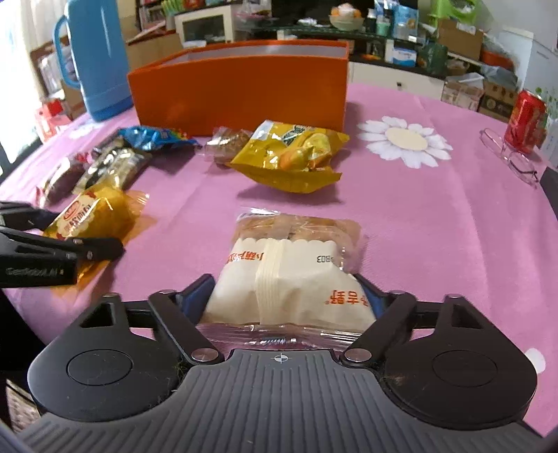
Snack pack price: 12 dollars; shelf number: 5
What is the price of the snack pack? 12 dollars
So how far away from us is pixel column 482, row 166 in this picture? 26.5 centimetres
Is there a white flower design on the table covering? Yes, there is a white flower design on it.
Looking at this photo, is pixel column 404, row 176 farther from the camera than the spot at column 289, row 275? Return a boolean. True
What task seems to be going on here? Picking up and sorting wrapped snacks
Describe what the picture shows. A black gripper is around a shiny wrapped packet above a pink-covered table, with more packets and an orange-brown box further back and another gripper at the left.
